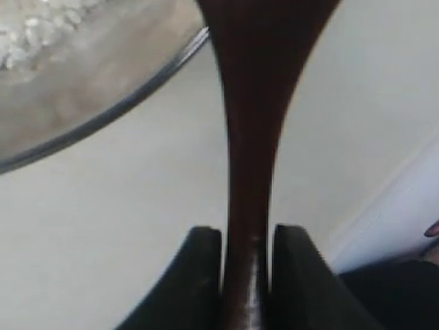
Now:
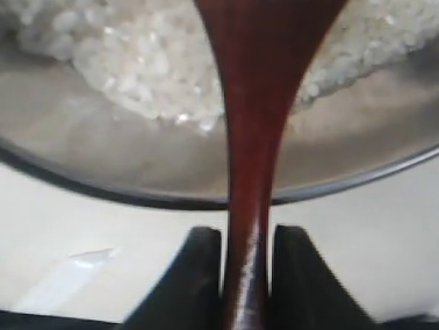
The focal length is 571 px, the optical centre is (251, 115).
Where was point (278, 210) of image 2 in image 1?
[78, 217]
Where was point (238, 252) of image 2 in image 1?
moved
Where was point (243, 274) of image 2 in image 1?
moved
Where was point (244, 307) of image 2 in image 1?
moved
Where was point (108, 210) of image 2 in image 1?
out of view
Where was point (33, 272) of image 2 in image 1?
out of view
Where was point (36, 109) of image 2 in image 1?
out of view
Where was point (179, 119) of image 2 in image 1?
out of view
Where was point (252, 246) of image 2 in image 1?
moved
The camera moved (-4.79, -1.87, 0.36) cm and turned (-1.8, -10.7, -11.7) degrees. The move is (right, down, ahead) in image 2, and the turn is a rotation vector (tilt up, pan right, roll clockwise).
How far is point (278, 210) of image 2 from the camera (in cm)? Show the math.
Same point in image 1: (78, 217)
Lens distortion: small
With the camera's turn undone = (78, 217) rotated by (1.8, 10.7, 11.7) degrees = (175, 170)
Disparity in x = 175 - 278 = -103 px
Pixels from centre = 175 - 251 = -76 px
Depth = (focal length * move right - pixels from centre * move ahead) / disparity = (571 * (-4.79) - (-76) * 0.36) / (-103) = (-2735.09 - (-27.36)) / (-103) = -2707.73 / (-103) = 26.3 cm
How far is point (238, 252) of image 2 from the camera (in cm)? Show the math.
Same point in image 1: it moved, so can't triangulate
Depth by eye: about 9.8 cm
